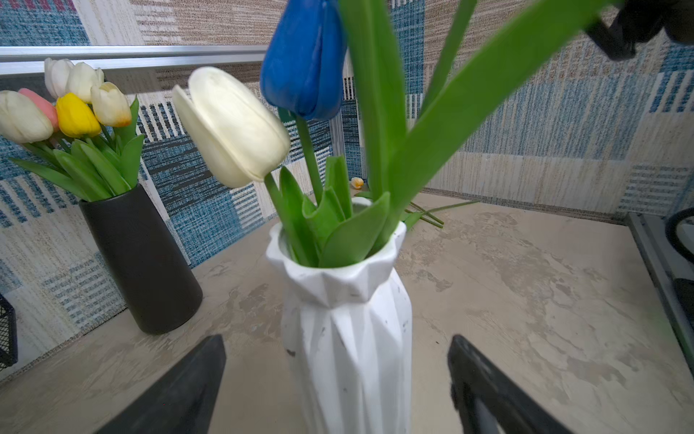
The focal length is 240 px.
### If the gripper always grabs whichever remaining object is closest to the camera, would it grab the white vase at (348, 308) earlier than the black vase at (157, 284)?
yes

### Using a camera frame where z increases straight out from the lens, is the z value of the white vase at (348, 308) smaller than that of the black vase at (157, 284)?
yes

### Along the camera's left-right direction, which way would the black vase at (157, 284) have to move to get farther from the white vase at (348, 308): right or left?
left

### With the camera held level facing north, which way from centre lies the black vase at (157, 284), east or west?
west

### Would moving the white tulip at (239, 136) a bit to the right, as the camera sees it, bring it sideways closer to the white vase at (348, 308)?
yes

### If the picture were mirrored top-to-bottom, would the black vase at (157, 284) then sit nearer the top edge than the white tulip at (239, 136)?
yes

